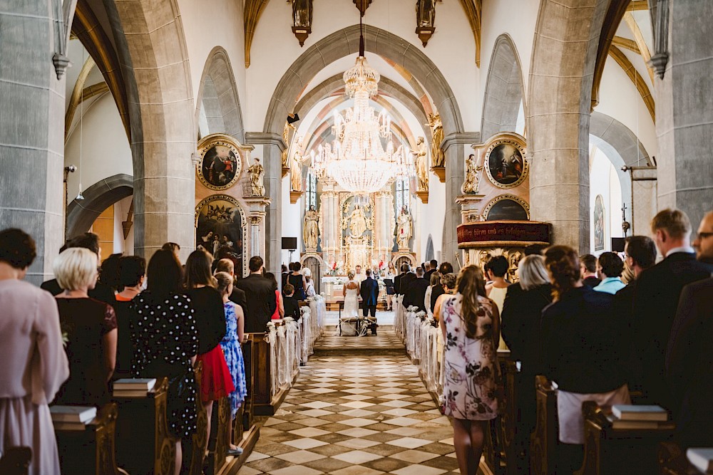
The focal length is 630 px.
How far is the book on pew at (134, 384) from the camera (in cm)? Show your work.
Edges: (112, 384), (154, 385)
Actual span ≈ 19.9 cm
Span in the image = √((154 - 112)² + (385 - 384)²) = 42 px
Distance from the camera = focal length · actual span / span in the image = 630 · 19.9 / 42 = 298.5 cm
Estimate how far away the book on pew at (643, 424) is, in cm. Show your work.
Edges: (607, 421), (673, 427)
Actual span ≈ 26.7 cm
Span in the image = √((673 - 607)² + (427 - 421)²) = 66 px
Distance from the camera = focal length · actual span / span in the image = 630 · 26.7 / 66 = 254.9 cm
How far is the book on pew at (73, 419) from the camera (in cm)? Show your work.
Edges: (50, 414), (96, 416)
Actual span ≈ 18.5 cm
Span in the image = √((96 - 50)² + (416 - 414)²) = 46 px
Distance from the camera = focal length · actual span / span in the image = 630 · 18.5 / 46 = 253.4 cm
